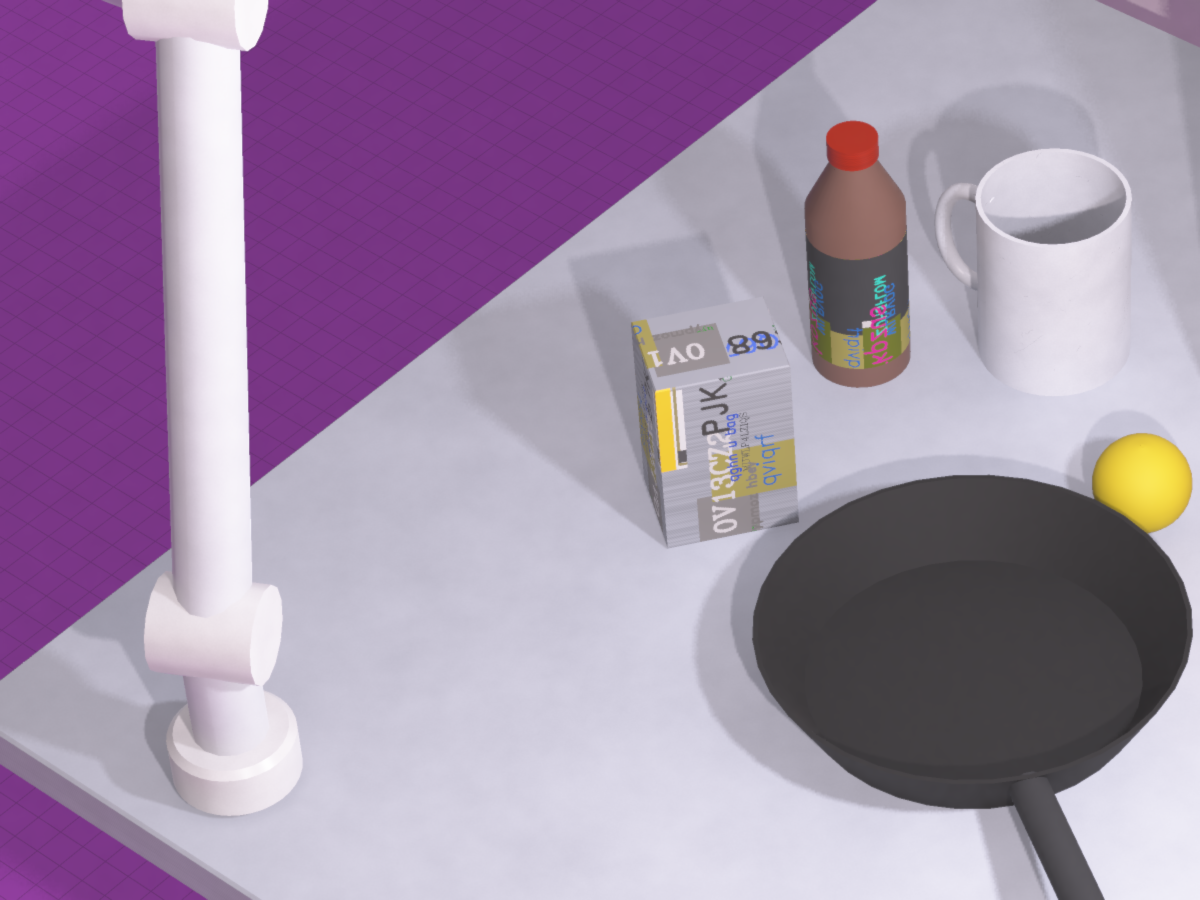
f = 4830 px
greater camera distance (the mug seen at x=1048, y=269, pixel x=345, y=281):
pixel x=345, y=281
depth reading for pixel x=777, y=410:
2.71 m
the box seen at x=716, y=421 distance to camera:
2.70 m
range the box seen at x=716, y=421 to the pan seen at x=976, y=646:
0.19 m
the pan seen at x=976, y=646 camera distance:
2.68 m
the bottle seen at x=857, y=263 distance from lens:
2.79 m
